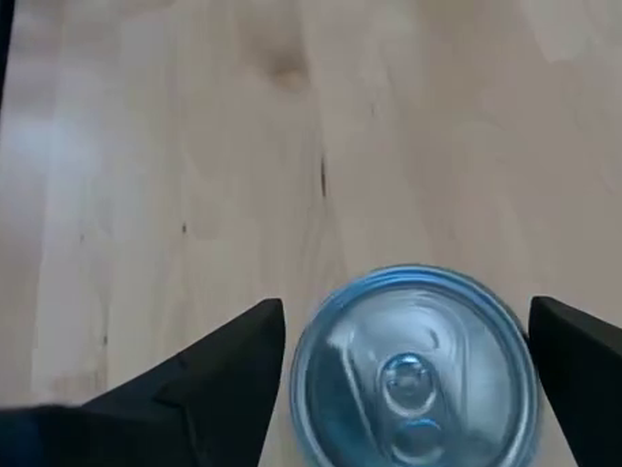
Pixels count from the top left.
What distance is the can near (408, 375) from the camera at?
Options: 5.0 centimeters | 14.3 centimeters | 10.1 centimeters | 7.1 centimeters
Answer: 10.1 centimeters
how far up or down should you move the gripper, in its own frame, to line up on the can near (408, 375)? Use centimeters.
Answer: 0.7 centimeters down
